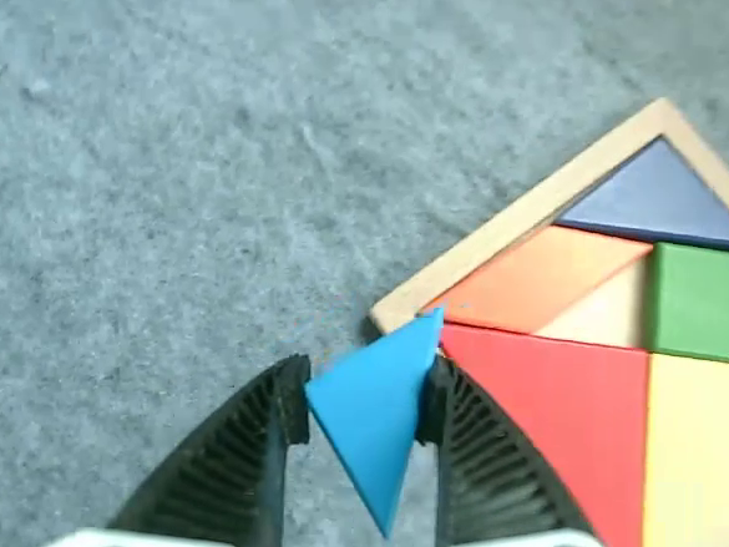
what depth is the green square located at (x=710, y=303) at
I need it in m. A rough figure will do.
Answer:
0.17
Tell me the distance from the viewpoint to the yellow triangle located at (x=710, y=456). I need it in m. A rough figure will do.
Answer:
0.16
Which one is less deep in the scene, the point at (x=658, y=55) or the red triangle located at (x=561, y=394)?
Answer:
red triangle located at (x=561, y=394)
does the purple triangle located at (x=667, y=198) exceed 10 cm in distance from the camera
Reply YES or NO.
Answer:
YES
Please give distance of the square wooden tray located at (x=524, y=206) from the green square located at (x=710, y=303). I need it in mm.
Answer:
63
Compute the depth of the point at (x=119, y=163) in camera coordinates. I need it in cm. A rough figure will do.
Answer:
18
